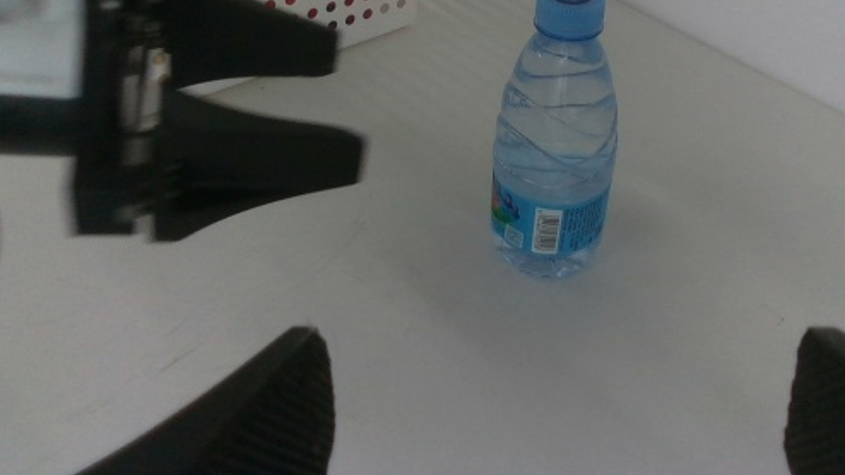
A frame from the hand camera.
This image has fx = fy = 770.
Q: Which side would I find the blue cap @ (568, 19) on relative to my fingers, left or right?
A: right
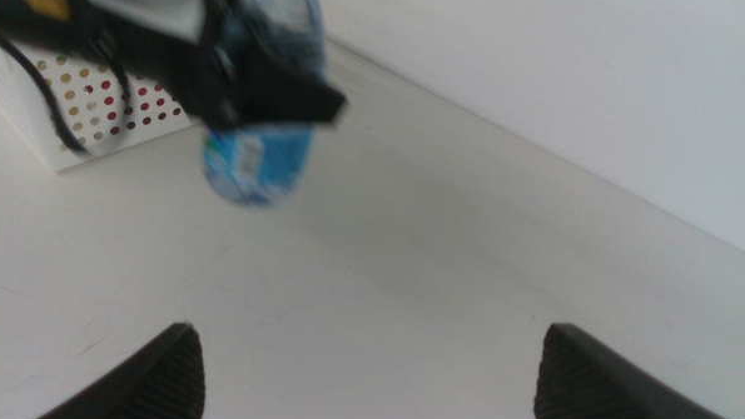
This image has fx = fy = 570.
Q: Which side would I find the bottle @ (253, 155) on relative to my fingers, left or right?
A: left
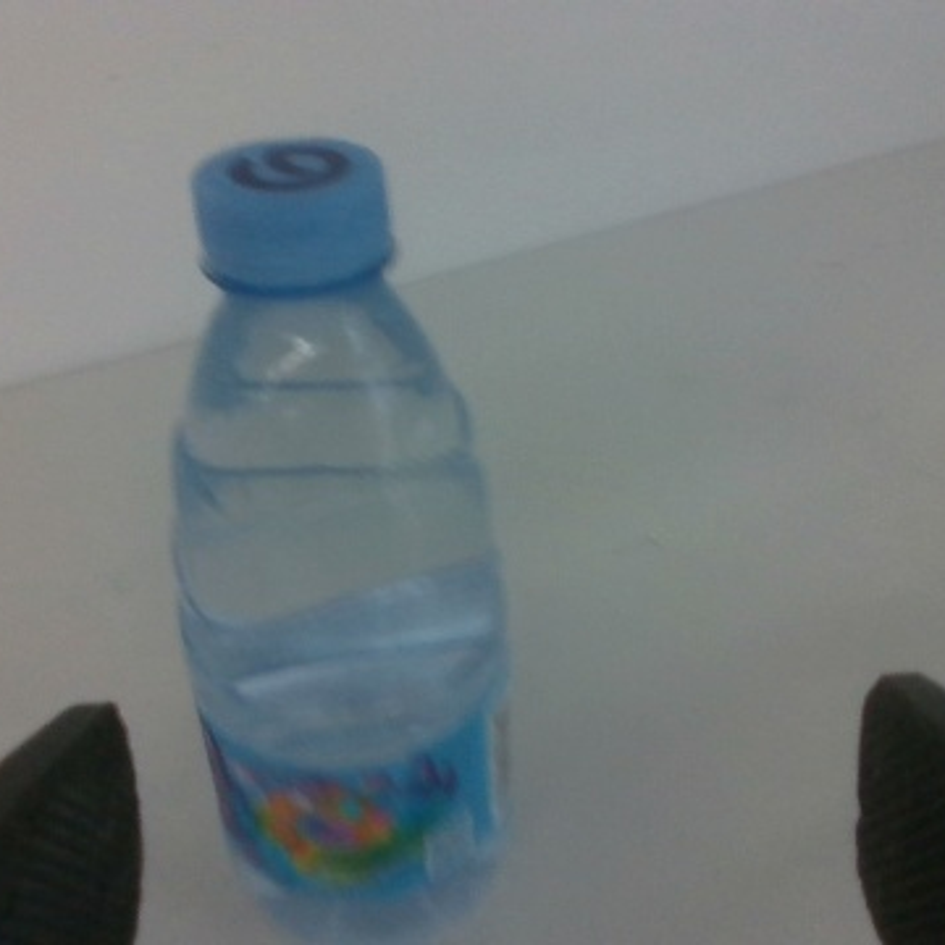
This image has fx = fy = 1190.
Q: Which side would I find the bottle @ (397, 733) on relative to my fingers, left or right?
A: left
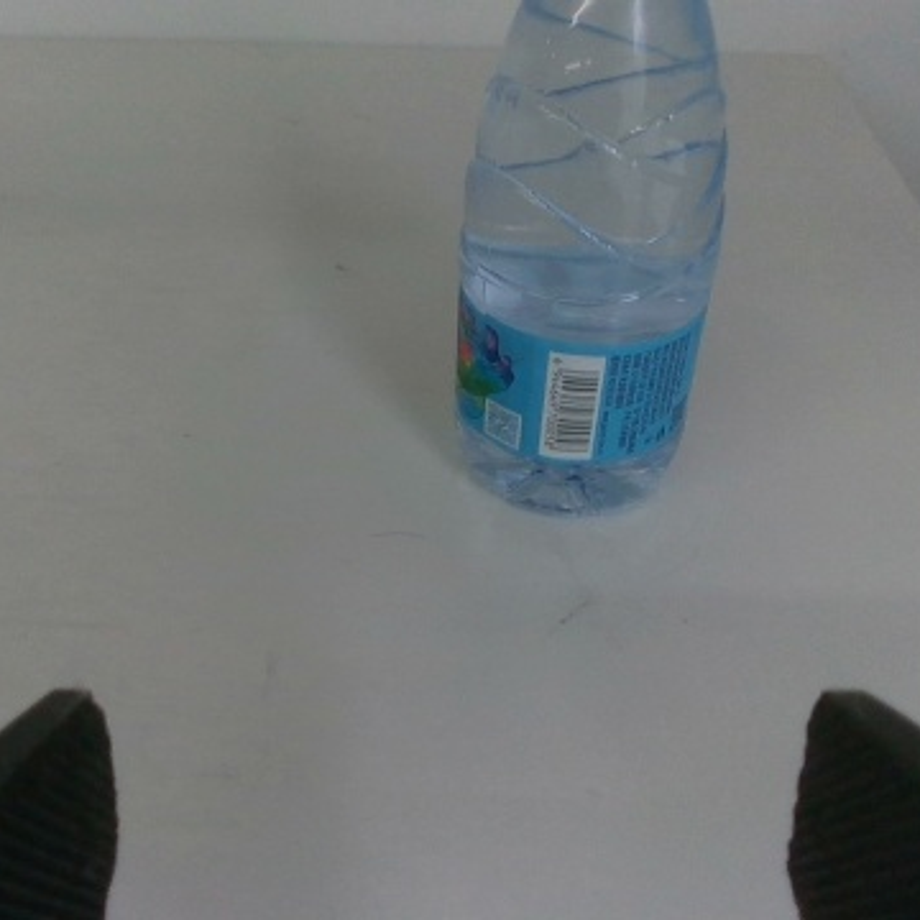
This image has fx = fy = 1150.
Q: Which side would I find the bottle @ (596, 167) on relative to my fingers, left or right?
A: right
